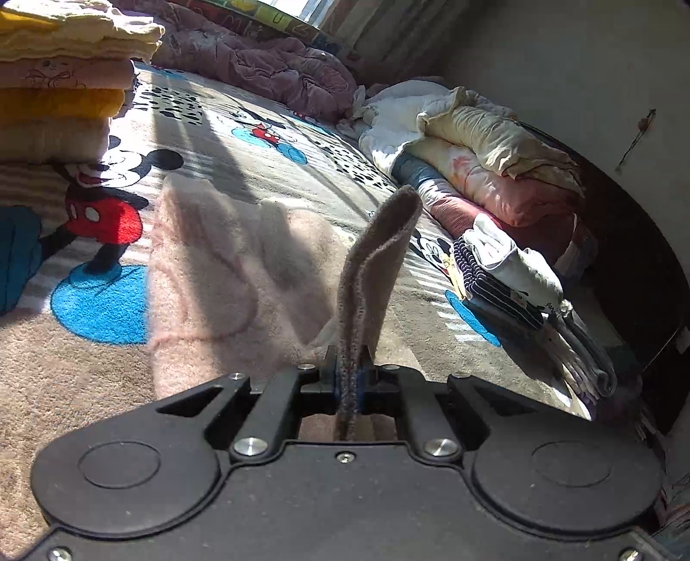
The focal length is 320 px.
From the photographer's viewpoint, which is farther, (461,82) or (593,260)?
(461,82)

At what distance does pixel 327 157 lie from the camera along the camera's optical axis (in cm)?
81.9

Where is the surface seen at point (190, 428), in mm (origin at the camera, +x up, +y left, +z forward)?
(-34, 36, 61)

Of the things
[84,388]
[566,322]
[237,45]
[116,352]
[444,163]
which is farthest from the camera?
[237,45]

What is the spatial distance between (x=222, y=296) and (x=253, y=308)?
0.97 inches

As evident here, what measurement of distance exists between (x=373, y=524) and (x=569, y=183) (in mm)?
1116

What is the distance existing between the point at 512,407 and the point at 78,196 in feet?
1.209

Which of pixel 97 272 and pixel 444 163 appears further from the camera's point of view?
pixel 444 163

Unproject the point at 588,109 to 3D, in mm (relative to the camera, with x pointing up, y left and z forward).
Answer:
(792, -1135, 1027)

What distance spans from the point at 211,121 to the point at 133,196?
40.9 centimetres

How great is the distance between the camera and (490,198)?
0.788 metres

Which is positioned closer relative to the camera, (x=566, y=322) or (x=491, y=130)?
(x=566, y=322)

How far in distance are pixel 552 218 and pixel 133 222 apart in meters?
0.960

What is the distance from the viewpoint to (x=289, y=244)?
32.1cm

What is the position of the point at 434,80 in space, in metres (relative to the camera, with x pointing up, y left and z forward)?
(1.026, -0.455, 1.390)

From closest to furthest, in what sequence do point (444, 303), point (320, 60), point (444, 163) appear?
point (444, 303) → point (444, 163) → point (320, 60)

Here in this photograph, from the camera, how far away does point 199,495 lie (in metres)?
0.043

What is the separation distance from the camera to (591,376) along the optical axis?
0.526 metres

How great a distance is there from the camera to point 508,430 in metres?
0.061

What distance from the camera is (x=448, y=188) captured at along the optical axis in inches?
35.09

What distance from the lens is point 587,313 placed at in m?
0.771

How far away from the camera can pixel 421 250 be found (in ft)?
2.086

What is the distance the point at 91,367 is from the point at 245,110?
0.876 metres
